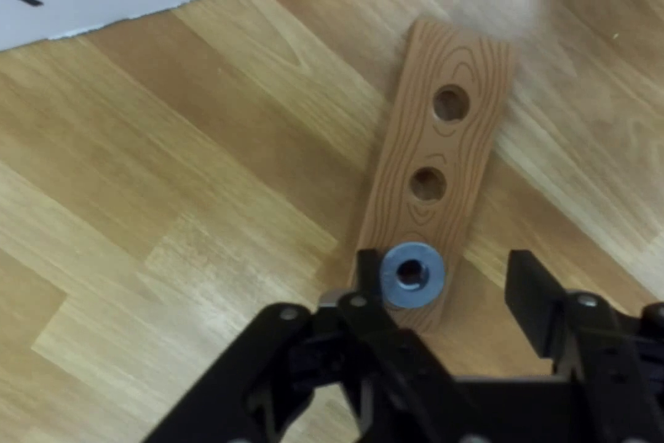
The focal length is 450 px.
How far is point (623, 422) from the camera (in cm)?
7.4
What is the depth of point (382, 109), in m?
0.170
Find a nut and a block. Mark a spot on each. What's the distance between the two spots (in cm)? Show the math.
Nut: pixel (411, 298), depth: about 17.5 cm
Block: pixel (439, 144), depth: about 16.9 cm
Gap across the image: about 5.9 cm
Depth gap = 17.5 - 16.9 = 0.6 cm
Straight-line distance = sqrt(gap across the image^2 + depth gap^2) = sqrt(5.9^2 + 0.6^2) = 5.9 cm
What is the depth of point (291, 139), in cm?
16.9
